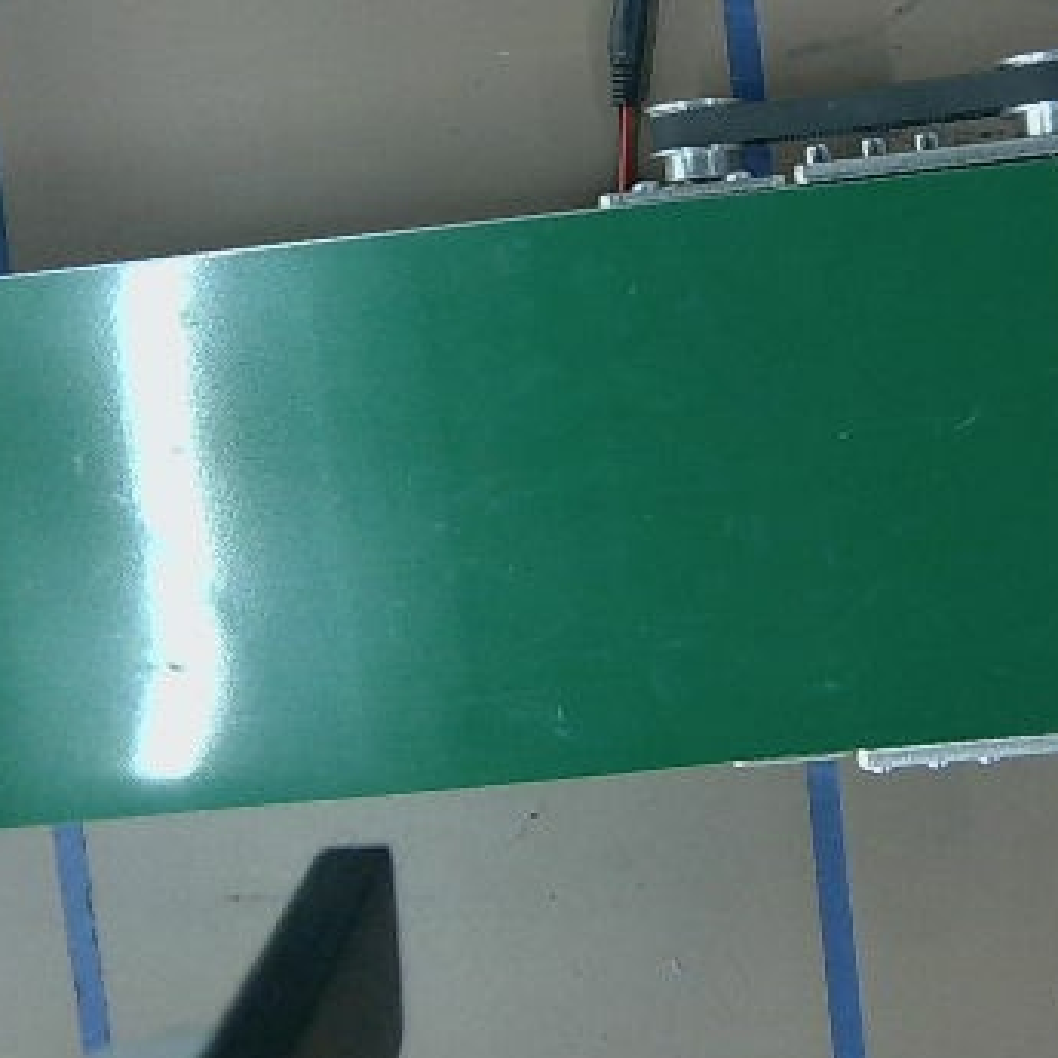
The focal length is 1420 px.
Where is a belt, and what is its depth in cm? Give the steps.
Position in the image: (433, 532)
Opposite edges: (391, 234), (444, 790)
Size in pixels = √((444 - 391)² + (790 - 234)²) = 559 px
Physical size ≈ 15.1 cm
Distance from the camera = focal length × physical size / size in pixels = 1420 × 15.1 / 559 = 38.4 cm
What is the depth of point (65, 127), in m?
0.446
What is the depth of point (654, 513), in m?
0.379
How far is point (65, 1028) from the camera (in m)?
0.461
